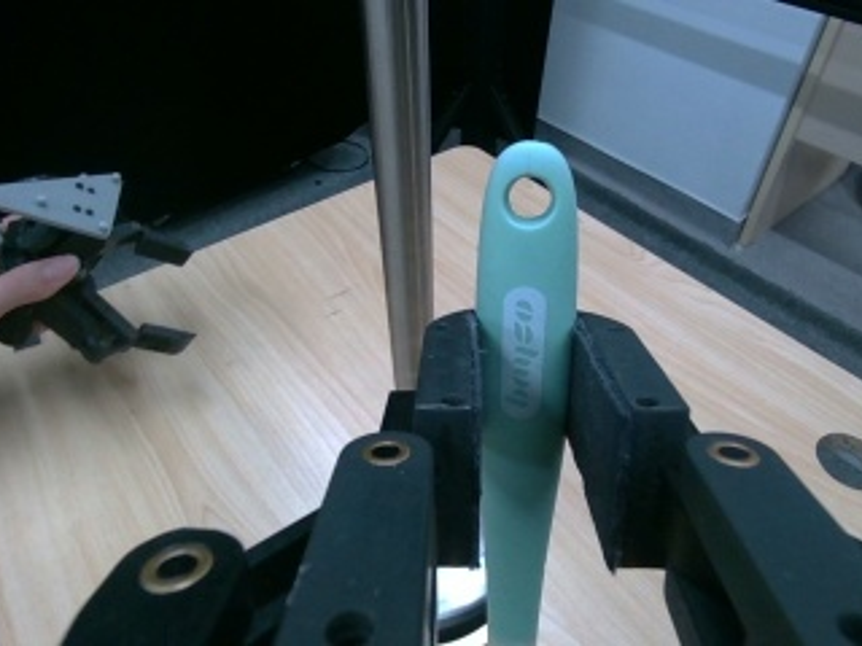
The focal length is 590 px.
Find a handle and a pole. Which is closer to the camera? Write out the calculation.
Handle: pixel (523, 364), depth ≈ 10.1 cm
Pole: pixel (400, 189), depth ≈ 18.5 cm
Compare the depths: 10.1 < 18.5
Closer: handle
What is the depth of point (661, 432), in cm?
7.4
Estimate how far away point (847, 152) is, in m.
1.263
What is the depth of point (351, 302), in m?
0.542
